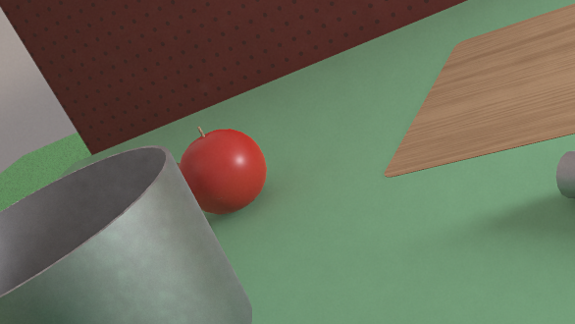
how far away is the pot at <87, 297> from the camera in this shot
In centimetres, please.
Approximately 34.9 centimeters
how far is it the spot at pixel <383, 25> to the pot at <87, 297>
In centimetres, please.
Approximately 78.8 centimeters
Quick check: how far is the spot at pixel <59, 249> from the spot at pixel <251, 68>, in centimetres?
Approximately 64.4 centimeters
the spot at pixel <59, 249> vs the spot at pixel <132, 301>, which is further away
The spot at pixel <59, 249>
How far off is the spot at pixel <251, 68> from whoever took this picture, in centimetres?
Approximately 112.6 centimeters
